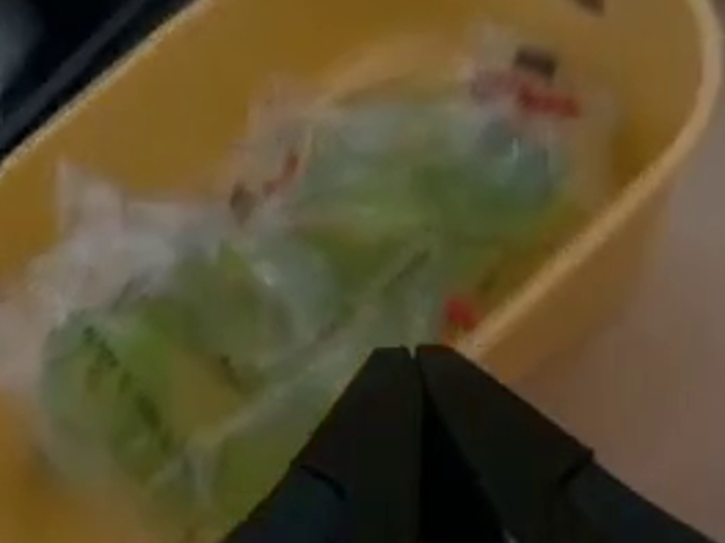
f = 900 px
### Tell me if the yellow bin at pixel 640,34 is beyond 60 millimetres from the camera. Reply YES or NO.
YES

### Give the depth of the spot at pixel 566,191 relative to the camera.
164 millimetres

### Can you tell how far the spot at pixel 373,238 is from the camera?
162 millimetres

